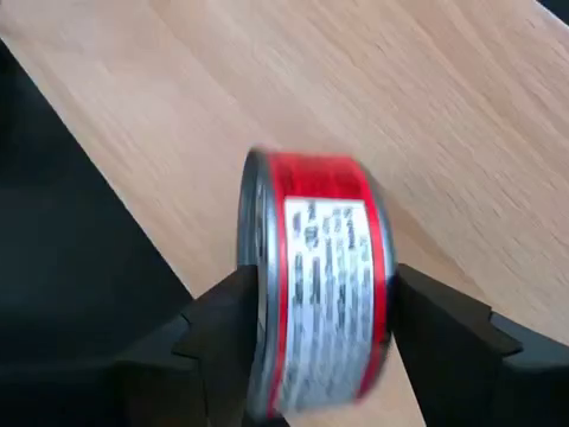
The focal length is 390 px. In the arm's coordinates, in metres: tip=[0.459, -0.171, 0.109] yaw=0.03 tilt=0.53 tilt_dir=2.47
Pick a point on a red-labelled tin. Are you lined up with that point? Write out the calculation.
Red-labelled tin: at (320, 279)
Spot straight below the gripper: (328, 280)
Gap right in the picture ≈ 0.003 m
Gap up in the picture ≈ 0.003 m
Picture right, in the arm's axes = (cos(yaw), sin(yaw)) = (cos(0.03), sin(0.03)) = (1.000, 0.030)
Picture up, in the arm's axes = (-sin(yaw), cos(yaw)) = (-0.030, 1.000)
Move = gap right · picture right + gap up · picture up = 0.003 · (1.000, 0.030) + 0.003 · (-0.030, 1.000) = (0.003, 0.003) m
Goal = tip + move = (0.459, -0.171) + (0.003, 0.003) = (0.462, -0.168) m
Length of the move = √(0.003² + 0.003²) = 0.004 m
Lined up (within 0.02 m)? 0.004 < 0.02, so yes
